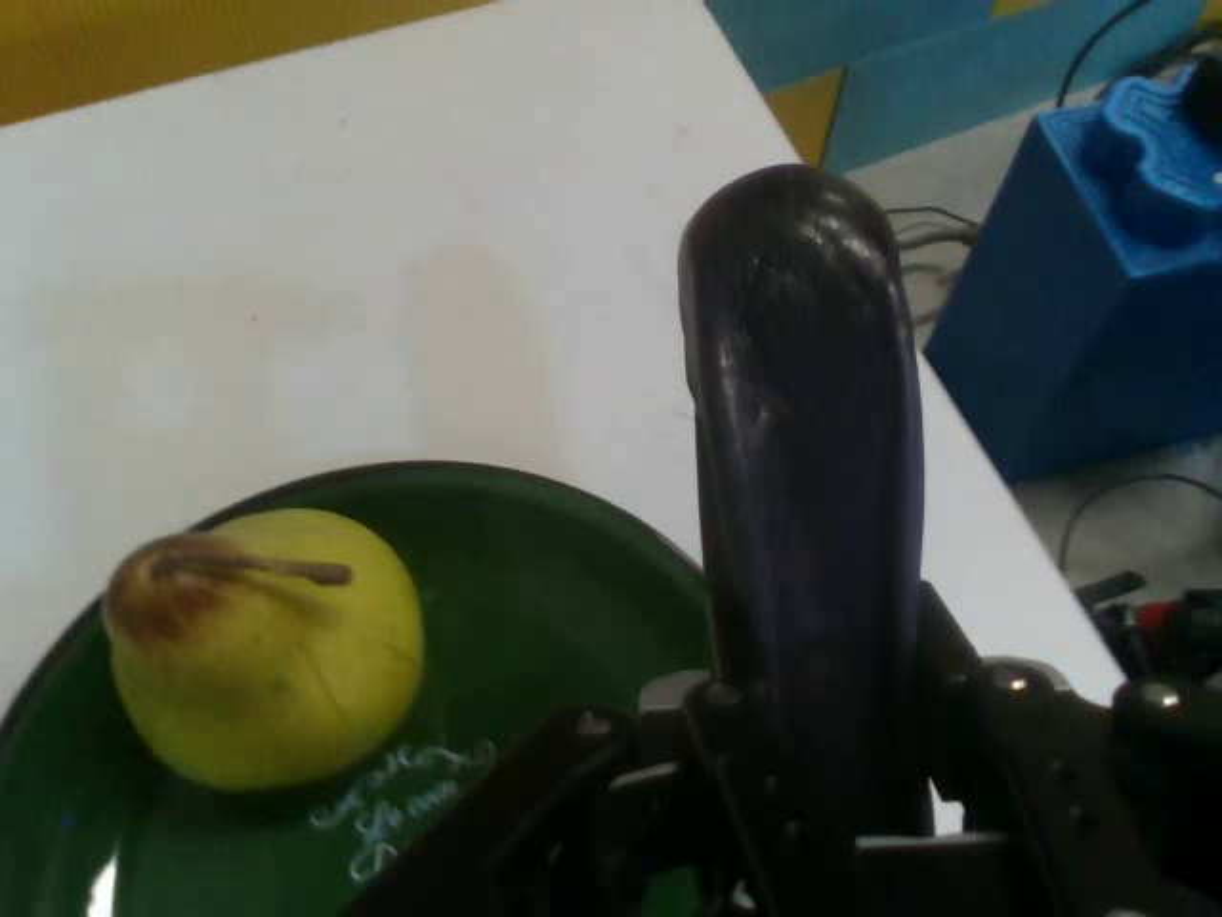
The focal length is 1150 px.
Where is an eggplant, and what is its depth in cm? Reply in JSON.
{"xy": [812, 497], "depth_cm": 16.2}
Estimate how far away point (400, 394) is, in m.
0.404
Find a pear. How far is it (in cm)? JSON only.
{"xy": [270, 640], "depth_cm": 27.8}
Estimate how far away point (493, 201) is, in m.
0.450
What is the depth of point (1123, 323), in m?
0.828
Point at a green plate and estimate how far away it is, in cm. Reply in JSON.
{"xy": [556, 595], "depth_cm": 35.6}
